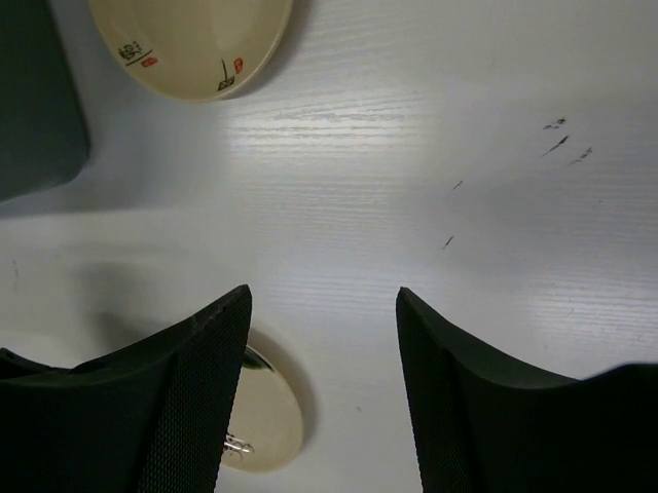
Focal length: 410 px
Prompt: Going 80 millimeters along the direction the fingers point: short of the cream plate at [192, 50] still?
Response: yes

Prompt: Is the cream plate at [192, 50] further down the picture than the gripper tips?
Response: no

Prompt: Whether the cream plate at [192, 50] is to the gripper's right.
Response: no

